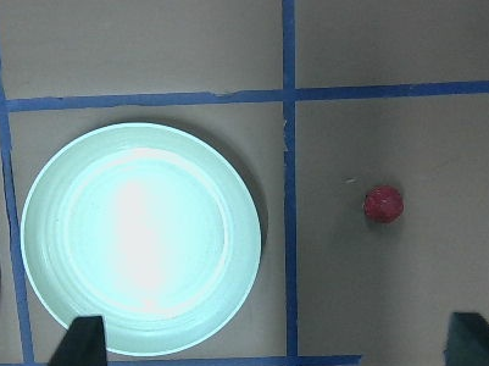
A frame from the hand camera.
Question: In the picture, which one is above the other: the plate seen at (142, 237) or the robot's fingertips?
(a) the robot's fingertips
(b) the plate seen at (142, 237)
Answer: b

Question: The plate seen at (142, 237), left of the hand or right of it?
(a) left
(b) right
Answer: a

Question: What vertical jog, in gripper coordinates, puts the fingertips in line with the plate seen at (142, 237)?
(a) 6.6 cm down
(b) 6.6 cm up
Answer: a

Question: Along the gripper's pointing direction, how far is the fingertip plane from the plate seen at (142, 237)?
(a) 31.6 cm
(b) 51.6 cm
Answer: a

